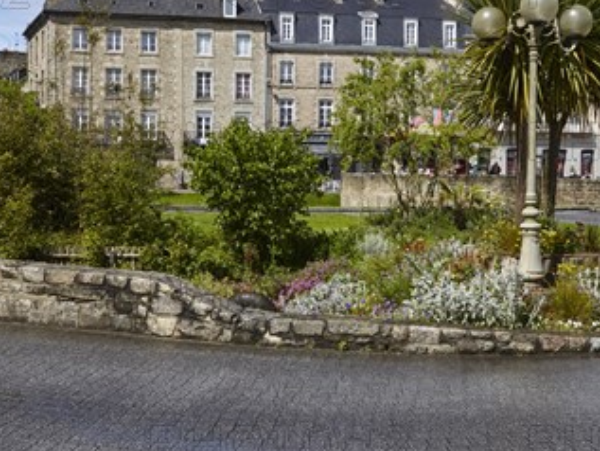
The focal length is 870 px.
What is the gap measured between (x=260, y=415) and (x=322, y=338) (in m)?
2.56

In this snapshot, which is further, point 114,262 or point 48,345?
point 114,262

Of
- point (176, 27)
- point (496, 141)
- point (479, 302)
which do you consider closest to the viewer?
point (479, 302)

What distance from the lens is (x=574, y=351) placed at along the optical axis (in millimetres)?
9374

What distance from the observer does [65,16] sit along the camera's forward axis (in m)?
56.6

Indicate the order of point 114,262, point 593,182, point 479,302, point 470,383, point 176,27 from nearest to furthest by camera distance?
1. point 470,383
2. point 479,302
3. point 114,262
4. point 593,182
5. point 176,27

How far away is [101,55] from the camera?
5786 centimetres

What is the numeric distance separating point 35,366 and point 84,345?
3.36 feet

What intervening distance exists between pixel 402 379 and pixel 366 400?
86cm

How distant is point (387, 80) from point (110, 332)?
9039 mm

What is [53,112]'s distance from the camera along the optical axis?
13.5m

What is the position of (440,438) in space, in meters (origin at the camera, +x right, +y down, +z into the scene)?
(0.99, 1.50, 6.17)

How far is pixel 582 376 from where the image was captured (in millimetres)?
8371

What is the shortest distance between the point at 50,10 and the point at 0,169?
47.1 m

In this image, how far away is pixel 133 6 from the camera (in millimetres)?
58212

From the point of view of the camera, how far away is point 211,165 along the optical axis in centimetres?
1258

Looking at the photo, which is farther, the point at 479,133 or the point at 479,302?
the point at 479,133

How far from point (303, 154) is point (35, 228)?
4015mm

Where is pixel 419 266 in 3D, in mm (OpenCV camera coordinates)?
(1541, 523, 11224)

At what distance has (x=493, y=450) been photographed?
234 inches

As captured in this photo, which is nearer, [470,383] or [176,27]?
[470,383]

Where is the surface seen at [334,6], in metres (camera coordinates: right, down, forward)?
(2.50, -16.04, 63.37)

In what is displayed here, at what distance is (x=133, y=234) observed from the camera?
39.0ft
